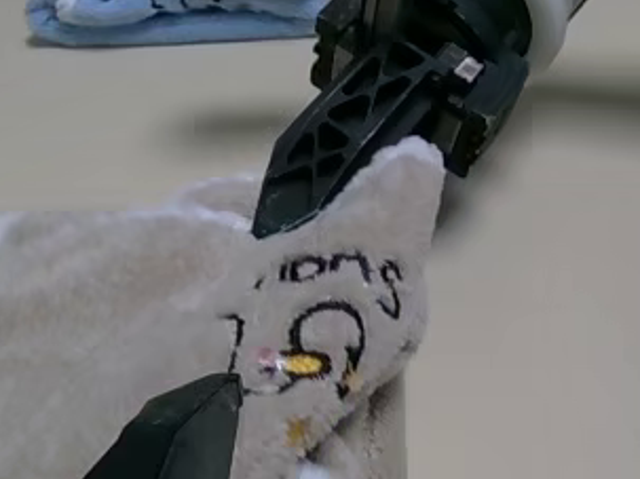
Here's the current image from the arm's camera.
less depth (the spot at (195, 5) vs the towel at (39, 418)): towel at (39, 418)
estimated depth of the spot at (480, 279) (cm): 28.2
the spot at (442, 332) range from camera (cm): 26.0
